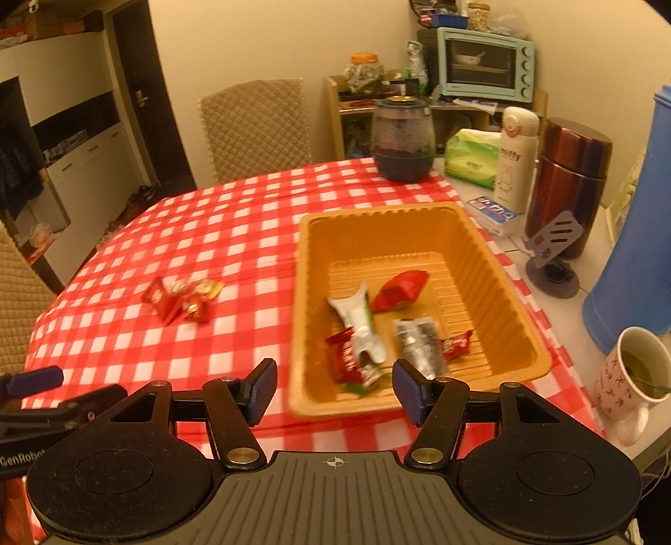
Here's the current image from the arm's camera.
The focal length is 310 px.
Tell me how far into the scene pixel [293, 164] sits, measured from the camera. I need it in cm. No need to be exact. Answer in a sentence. The estimated depth of pixel [293, 164] from the camera is 122 centimetres.
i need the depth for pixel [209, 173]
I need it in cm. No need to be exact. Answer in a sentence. The scene depth at pixel [209, 173] is 143 centimetres.
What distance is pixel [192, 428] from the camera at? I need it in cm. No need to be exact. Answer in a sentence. The range from the camera to pixel [192, 428] is 27 centimetres.
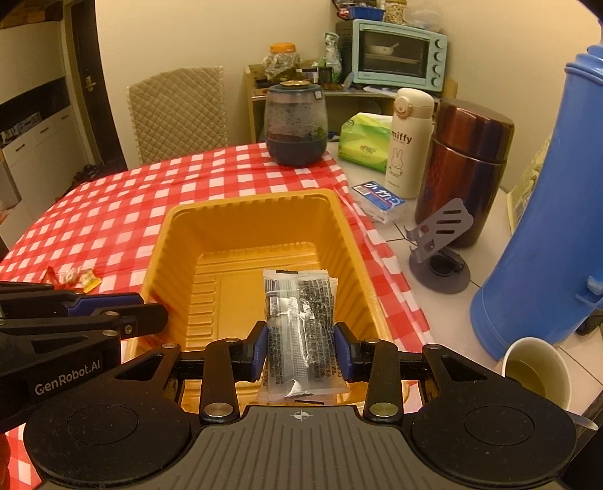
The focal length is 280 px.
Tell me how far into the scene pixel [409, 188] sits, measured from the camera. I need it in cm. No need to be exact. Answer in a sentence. The estimated depth of pixel [409, 188] from the camera is 44 centimetres.
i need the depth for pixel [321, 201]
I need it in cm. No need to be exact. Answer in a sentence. The scene depth at pixel [321, 201] is 35 centimetres.
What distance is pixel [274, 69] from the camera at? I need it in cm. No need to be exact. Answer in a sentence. The range from the camera to pixel [274, 69] is 97 centimetres.
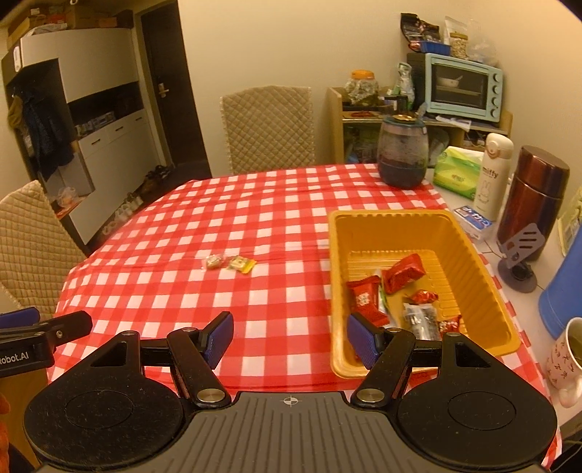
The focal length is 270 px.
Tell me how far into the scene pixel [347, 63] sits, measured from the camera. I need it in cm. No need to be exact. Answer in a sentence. The estimated depth of pixel [347, 63] from the camera is 114 centimetres.
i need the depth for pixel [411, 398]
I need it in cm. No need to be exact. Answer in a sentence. The scene depth at pixel [411, 398] is 5 centimetres.
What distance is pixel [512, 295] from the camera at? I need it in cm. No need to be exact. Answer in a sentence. The range from the camera to pixel [512, 295] is 32 centimetres.
